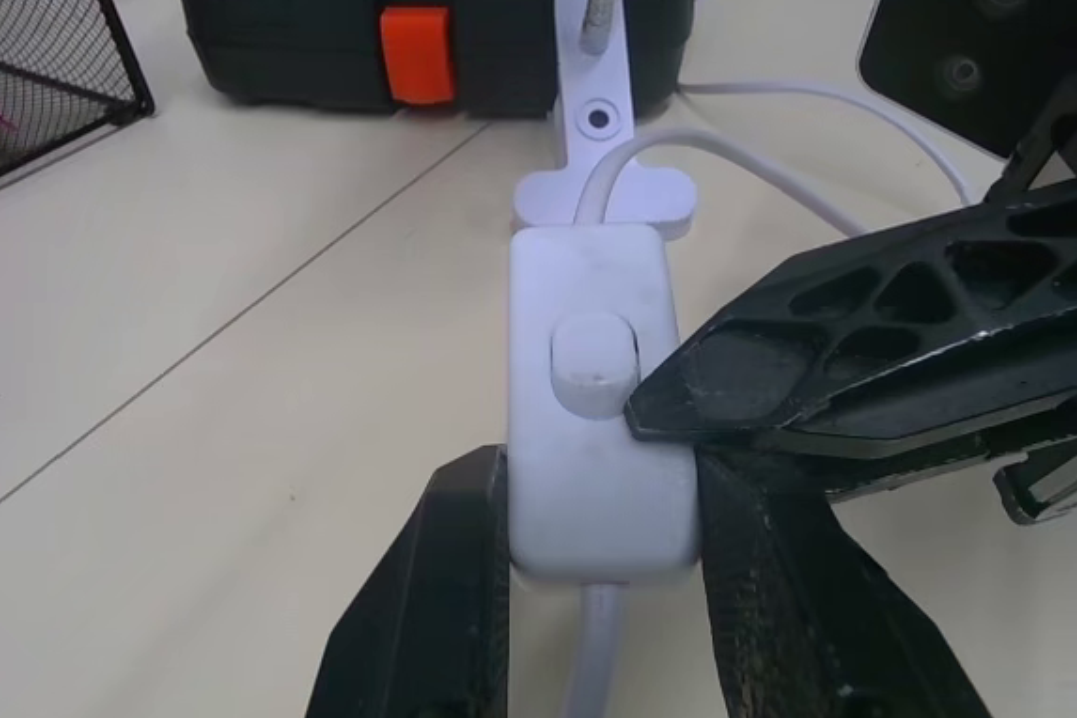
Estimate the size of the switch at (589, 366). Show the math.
Physical span ≈ 1.1 cm
Edge pixels: (551, 366), (638, 366)
Span in pixels = 638 - 551 = 87 px
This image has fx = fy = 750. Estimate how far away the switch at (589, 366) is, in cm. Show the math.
Depth = focal length · physical span / span in pixels = 750 · 1.1 / 87 = 9.5 cm
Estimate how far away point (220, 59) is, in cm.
35.7
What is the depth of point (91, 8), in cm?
35.2
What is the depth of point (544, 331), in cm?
9.8
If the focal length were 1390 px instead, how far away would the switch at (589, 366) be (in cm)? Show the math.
Depth = focal length · physical span / span in pixels = 1390 · 1.1 / 87 = 17.6 cm
